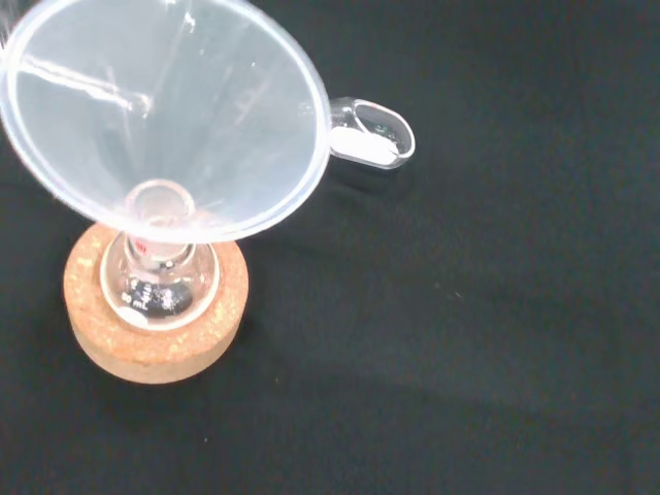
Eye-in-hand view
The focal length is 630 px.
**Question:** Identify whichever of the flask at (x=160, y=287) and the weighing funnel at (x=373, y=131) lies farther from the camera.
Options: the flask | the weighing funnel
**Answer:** the weighing funnel

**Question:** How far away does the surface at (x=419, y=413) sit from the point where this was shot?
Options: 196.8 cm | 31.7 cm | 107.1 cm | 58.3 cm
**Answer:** 31.7 cm

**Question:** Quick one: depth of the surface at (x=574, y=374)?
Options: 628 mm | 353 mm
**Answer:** 353 mm

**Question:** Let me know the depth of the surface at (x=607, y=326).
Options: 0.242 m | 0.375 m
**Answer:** 0.375 m

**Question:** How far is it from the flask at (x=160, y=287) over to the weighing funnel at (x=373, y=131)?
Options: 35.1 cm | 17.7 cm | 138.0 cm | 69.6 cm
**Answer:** 17.7 cm

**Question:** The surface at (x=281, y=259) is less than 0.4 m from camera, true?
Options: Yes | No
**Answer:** Yes

